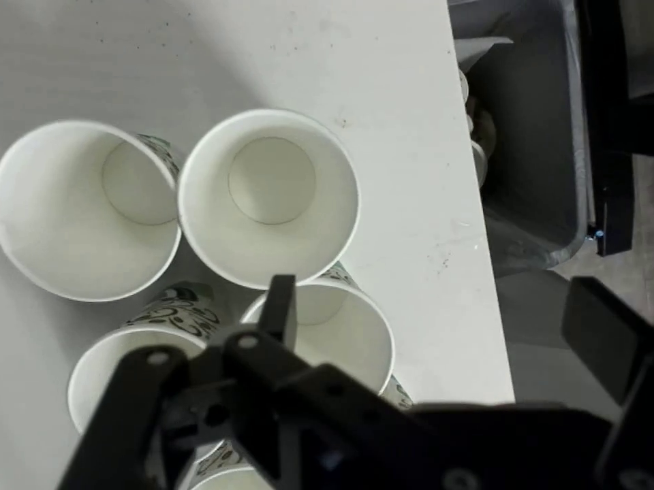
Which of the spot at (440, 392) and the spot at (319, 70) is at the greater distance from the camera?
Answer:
That's the spot at (440, 392).
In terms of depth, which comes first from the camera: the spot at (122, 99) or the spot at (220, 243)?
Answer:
The spot at (220, 243) is nearer.
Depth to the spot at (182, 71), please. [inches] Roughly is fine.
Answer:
About 13 in from the camera.
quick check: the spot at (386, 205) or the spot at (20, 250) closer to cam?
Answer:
The spot at (20, 250) is nearer.
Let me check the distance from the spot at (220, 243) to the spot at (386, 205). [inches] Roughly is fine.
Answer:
They're about 5 in apart.
